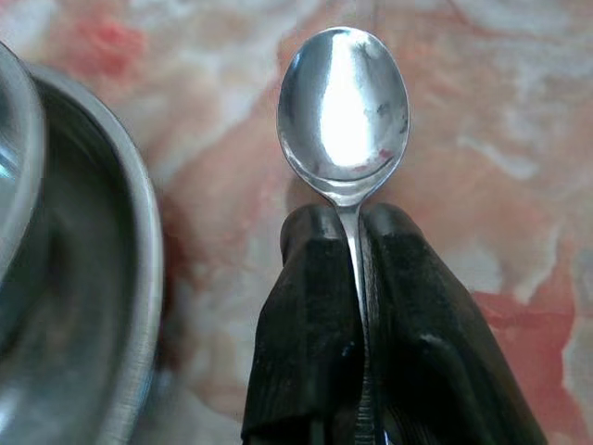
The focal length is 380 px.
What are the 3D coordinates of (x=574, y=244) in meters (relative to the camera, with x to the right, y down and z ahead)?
(0.097, 0.008, 0.130)

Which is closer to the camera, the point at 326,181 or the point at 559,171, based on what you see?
the point at 326,181

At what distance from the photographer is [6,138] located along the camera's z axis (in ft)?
0.341

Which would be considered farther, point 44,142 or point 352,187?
point 352,187

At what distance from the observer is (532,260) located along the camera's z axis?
0.421 ft

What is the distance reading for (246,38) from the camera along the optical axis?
18.3 centimetres

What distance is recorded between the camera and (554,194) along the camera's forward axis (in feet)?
0.458

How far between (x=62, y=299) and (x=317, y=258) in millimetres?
95

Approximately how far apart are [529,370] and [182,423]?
10.5cm

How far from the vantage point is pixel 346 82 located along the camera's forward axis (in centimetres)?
11.5

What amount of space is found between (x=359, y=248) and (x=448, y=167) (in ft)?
0.232

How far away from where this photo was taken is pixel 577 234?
132 mm

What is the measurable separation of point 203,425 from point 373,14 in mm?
193

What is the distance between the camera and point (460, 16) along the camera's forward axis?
18.5 centimetres

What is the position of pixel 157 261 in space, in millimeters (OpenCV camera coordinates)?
(-36, 11, 97)

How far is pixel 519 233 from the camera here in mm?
133
